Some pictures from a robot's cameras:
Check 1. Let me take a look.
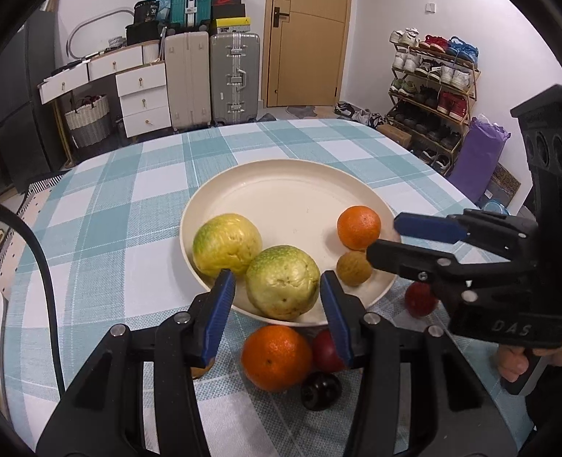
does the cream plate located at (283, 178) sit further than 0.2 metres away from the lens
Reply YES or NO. YES.
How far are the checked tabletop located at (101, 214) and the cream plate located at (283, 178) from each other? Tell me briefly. Straight line: 0.278 metres.
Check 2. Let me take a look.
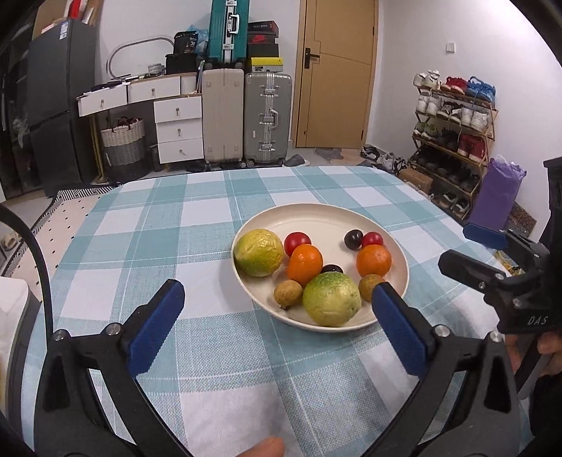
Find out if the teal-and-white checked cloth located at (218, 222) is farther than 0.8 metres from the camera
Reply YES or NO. NO.
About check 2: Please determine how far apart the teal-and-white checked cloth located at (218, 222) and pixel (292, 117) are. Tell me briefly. ~2.240 metres
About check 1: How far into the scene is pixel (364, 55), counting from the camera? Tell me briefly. 1.889 metres.
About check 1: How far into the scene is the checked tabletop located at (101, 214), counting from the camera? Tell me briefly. Depth: 0.250 metres.
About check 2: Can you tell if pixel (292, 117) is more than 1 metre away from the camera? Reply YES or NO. YES.
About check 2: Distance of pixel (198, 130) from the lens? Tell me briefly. 1.606 metres or so.
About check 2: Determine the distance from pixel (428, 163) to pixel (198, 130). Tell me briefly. Close to 2.090 metres.
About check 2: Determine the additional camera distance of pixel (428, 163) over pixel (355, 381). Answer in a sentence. Depth difference is 1.559 metres.
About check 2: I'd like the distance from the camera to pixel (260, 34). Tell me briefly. Close to 1.342 metres.
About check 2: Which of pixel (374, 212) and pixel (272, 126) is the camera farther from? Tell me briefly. Pixel (272, 126), by depth.
